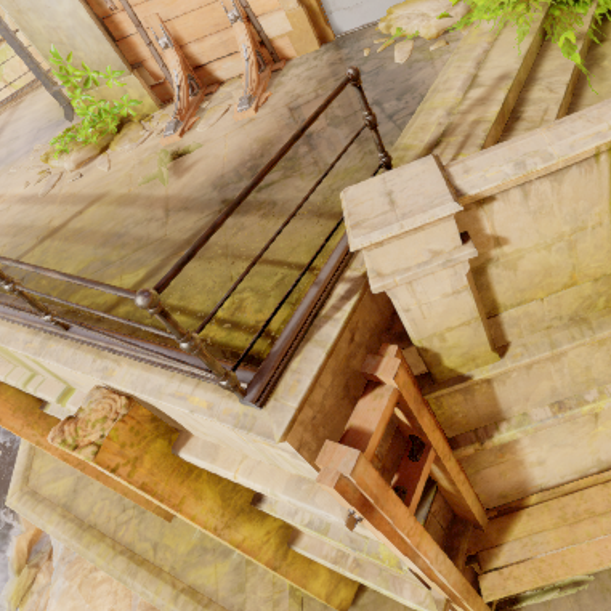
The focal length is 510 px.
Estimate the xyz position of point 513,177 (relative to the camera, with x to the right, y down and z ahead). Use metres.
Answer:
(1.13, -0.70, 2.58)

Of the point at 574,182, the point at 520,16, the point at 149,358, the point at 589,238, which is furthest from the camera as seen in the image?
the point at 520,16

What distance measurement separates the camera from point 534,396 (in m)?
3.99

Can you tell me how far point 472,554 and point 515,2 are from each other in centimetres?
584

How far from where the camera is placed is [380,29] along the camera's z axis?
6.05 metres

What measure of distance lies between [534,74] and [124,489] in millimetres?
8494

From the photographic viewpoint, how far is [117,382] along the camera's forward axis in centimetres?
388

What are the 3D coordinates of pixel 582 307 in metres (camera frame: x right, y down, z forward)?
(1.99, 0.01, 3.44)

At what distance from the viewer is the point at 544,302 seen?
3.38 m

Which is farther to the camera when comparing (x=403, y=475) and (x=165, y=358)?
(x=403, y=475)

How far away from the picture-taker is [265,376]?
315 cm

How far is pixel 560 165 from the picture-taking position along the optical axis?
2571 millimetres

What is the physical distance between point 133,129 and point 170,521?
6.72 meters

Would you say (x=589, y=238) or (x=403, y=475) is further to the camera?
(x=403, y=475)

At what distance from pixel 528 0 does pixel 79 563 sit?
38.6 feet

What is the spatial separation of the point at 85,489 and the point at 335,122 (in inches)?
371

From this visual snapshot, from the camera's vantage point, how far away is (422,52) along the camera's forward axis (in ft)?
17.5

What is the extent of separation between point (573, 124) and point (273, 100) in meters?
4.26

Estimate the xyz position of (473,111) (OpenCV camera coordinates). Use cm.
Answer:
(146, -168, 411)

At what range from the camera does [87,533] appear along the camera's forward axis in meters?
10.6

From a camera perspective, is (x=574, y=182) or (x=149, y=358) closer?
(x=574, y=182)

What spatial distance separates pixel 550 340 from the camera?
3532 mm

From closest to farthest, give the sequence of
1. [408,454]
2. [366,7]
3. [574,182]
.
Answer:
1. [574,182]
2. [408,454]
3. [366,7]
